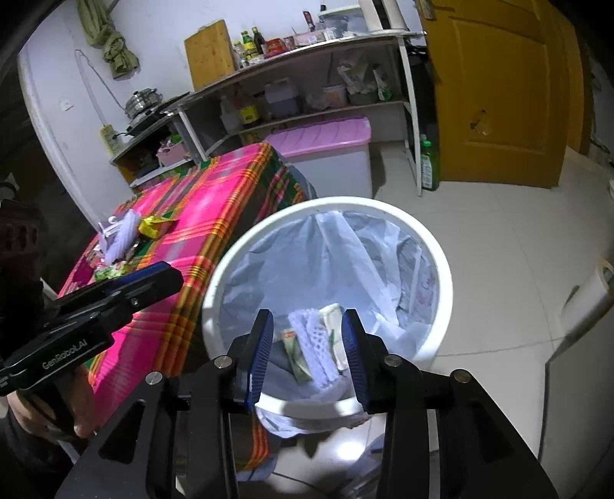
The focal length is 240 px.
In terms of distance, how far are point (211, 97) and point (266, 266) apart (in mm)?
1335

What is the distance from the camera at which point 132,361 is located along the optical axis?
0.560 ft

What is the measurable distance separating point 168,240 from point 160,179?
1.307 metres

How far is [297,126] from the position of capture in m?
1.154

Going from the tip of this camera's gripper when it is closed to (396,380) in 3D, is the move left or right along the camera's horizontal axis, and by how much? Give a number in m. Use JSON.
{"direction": "right", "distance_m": 0.029}

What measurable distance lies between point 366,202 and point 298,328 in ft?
0.613

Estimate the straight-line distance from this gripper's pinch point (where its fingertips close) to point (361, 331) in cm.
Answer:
3.8

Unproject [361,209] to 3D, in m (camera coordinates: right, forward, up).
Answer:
(0.066, 0.272, 0.058)

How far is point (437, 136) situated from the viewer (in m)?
0.869

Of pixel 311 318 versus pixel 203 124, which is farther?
pixel 203 124

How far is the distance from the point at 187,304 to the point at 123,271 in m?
0.152

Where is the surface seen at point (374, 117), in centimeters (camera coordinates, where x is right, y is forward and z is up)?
(39.3, 113.6, 80.2)

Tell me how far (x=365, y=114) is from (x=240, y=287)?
1240 mm

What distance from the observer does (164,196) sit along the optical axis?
45.8 cm

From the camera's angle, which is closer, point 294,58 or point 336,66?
point 294,58

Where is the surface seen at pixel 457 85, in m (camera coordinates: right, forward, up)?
(0.626, 0.622, 0.709)

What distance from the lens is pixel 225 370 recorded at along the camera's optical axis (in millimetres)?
72

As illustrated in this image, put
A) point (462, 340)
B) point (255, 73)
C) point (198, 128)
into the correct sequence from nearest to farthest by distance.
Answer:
point (462, 340)
point (255, 73)
point (198, 128)

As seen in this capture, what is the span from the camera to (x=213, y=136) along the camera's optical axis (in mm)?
1127

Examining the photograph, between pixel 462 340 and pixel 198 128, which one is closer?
pixel 462 340

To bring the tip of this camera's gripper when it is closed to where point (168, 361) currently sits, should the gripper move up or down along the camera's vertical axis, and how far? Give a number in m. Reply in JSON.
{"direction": "down", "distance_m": 0.057}

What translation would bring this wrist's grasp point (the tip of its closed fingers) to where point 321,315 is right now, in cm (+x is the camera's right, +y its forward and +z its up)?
(1.9, 18.5, -4.2)

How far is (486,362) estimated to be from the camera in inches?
18.26

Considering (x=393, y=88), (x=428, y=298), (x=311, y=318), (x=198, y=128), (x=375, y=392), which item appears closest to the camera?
(x=375, y=392)

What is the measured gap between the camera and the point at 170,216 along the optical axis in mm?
360

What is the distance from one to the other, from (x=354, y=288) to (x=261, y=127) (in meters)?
1.153

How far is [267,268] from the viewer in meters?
0.306
